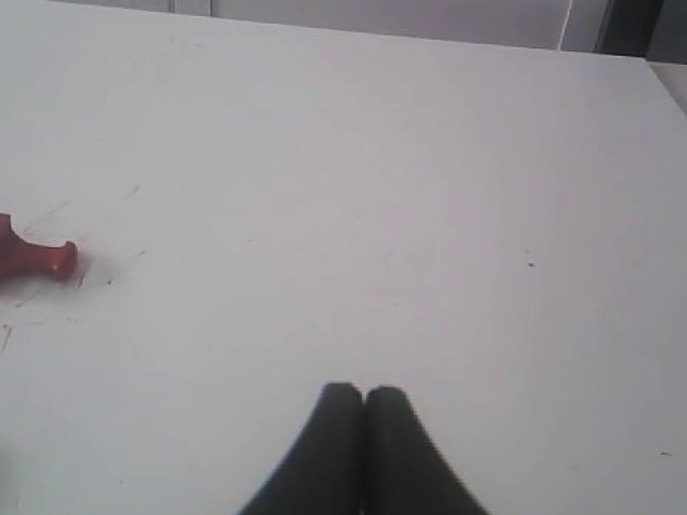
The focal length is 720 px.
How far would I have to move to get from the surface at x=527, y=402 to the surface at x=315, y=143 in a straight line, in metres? 0.24
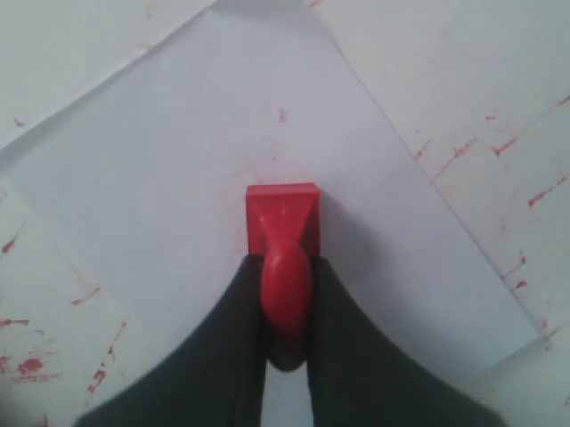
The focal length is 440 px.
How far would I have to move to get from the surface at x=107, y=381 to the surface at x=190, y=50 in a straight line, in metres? 0.11
